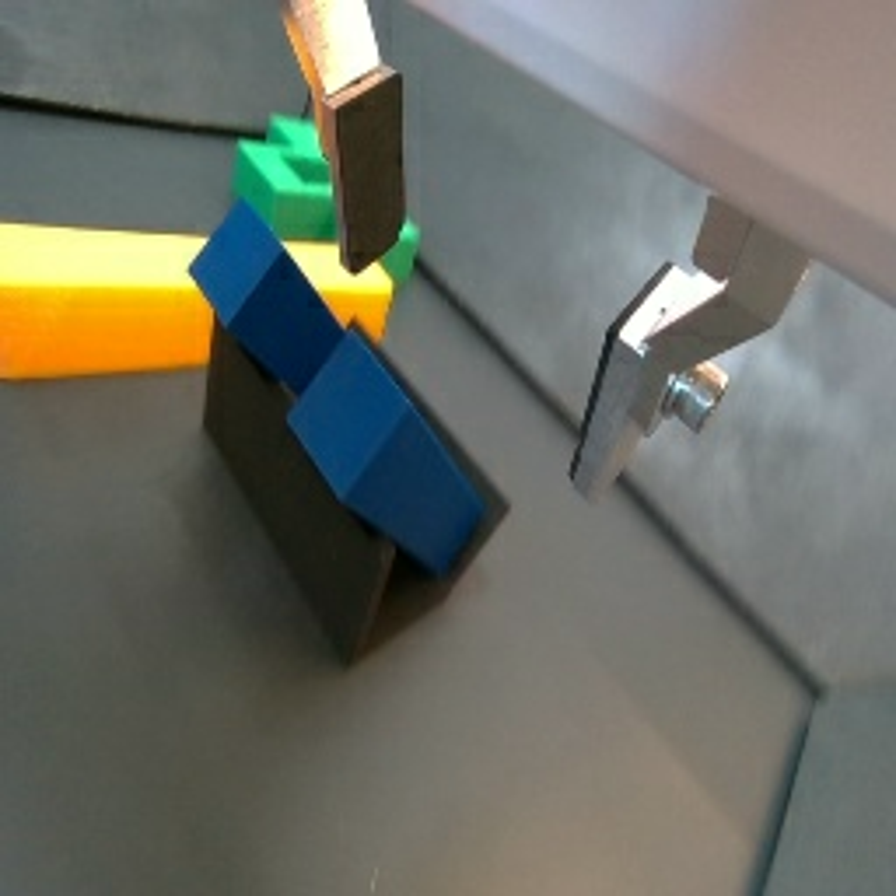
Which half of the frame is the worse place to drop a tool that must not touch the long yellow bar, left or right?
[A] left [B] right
A
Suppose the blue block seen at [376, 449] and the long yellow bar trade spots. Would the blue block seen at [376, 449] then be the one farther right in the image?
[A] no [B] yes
A
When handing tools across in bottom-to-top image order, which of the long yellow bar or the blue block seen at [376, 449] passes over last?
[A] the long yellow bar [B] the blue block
A
